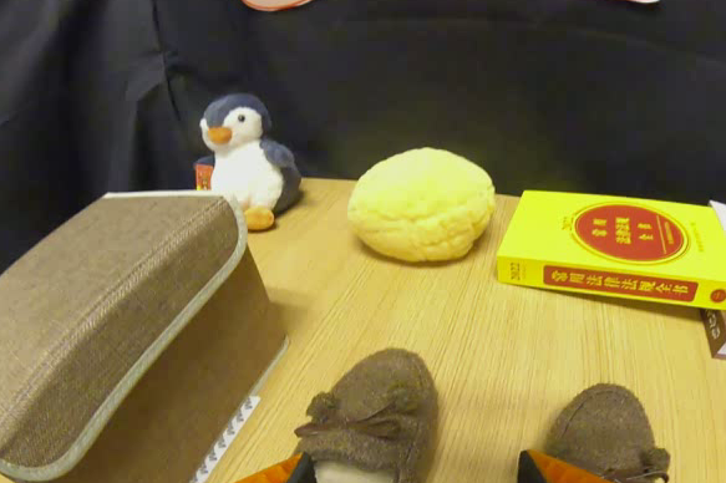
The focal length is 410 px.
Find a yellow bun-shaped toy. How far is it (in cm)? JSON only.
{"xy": [421, 204], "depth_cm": 42.6}
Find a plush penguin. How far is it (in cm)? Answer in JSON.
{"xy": [245, 158], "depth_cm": 52.0}
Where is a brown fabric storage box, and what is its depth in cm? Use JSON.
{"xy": [108, 342], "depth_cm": 17.9}
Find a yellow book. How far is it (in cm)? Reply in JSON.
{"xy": [619, 249], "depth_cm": 39.3}
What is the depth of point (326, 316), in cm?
42.1
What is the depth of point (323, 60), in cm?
64.4
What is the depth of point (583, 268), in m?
0.385
